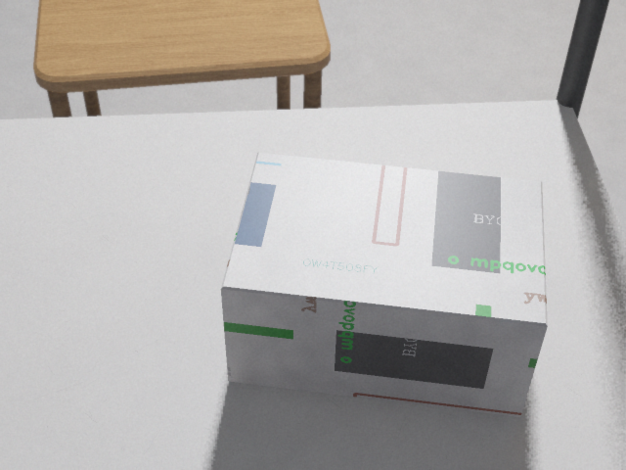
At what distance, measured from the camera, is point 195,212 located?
18.62 inches

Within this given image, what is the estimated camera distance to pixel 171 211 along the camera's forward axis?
473 mm

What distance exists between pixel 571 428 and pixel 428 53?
1917 millimetres

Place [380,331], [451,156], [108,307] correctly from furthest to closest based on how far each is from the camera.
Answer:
[451,156] > [108,307] > [380,331]

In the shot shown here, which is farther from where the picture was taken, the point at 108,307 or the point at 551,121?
the point at 551,121

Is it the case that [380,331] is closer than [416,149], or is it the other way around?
[380,331]

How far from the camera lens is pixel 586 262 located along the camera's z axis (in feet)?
1.489

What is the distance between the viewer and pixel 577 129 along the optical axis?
0.521m

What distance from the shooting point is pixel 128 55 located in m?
1.440

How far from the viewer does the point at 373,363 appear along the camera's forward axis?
1.252ft

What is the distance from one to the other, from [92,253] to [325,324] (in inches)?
5.48

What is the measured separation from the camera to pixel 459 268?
1.213ft

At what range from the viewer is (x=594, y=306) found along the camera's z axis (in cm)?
43.5

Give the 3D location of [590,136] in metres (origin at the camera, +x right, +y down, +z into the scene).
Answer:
(0.579, -0.205, 2.040)

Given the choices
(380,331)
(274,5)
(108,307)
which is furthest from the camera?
(274,5)

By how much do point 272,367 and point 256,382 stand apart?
13mm

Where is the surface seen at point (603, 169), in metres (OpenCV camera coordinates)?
(0.584, -0.131, 1.969)

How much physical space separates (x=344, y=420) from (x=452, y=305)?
7.1 cm

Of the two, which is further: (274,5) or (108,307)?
(274,5)

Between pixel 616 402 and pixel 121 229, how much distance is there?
236mm

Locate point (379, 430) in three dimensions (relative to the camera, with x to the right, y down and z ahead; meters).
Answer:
(0.026, 0.078, 0.389)

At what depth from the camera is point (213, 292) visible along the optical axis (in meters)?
0.438

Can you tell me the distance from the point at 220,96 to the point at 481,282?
1.799 meters
